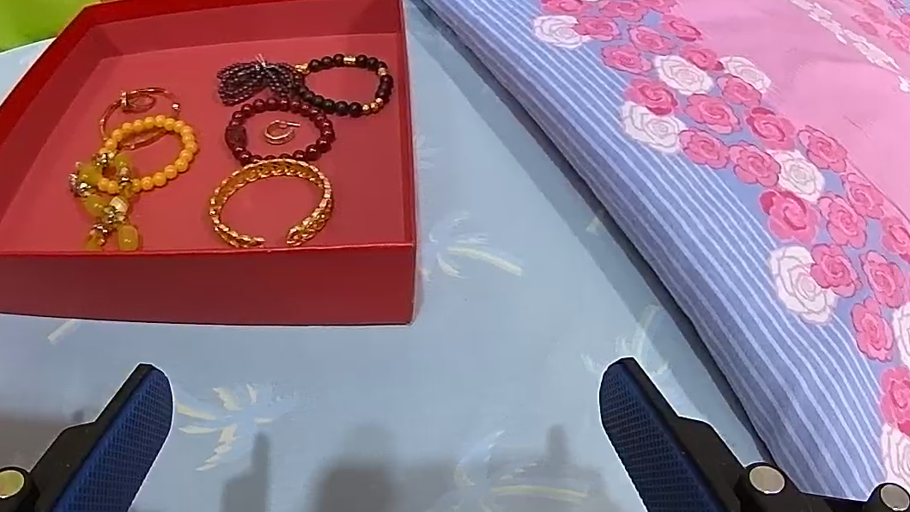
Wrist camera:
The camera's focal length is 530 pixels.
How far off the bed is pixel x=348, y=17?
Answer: 0.016 m
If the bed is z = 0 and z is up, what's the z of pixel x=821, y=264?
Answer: 0.034 m
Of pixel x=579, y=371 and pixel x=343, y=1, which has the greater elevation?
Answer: pixel x=343, y=1
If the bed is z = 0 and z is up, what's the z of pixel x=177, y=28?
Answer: 0.020 m
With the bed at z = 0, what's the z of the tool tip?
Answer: 0.063 m
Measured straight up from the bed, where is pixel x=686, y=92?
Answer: 0.037 m
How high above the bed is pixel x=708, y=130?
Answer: 0.035 m
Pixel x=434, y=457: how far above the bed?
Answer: 0.000 m
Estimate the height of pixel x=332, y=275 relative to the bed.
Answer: 0.036 m
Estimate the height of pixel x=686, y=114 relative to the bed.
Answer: 0.036 m
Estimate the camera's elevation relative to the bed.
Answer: 0.183 m
